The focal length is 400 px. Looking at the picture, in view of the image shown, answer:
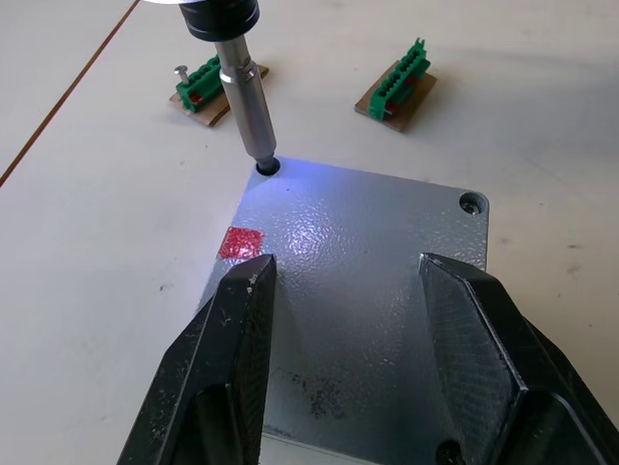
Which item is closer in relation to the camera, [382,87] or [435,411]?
[435,411]

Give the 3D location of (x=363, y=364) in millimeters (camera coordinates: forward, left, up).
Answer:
(88, -12, -30)

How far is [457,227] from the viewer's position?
104 mm

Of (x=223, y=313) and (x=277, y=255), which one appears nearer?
(x=223, y=313)

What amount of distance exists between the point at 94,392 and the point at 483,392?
0.444 ft

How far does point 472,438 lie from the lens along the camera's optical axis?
0.070 m

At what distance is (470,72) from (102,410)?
9.27 inches

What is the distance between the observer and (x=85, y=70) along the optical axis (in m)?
0.231

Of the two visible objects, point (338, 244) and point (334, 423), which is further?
point (338, 244)

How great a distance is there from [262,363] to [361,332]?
0.080 ft

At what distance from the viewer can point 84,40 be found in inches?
9.65

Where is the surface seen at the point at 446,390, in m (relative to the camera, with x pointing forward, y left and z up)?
(0.082, -0.029, -0.033)

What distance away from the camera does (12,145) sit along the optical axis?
20.4 cm

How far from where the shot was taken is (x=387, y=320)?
0.093 m

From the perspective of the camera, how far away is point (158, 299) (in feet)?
0.518

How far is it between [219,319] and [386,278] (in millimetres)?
46

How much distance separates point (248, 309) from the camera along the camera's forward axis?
0.235 ft
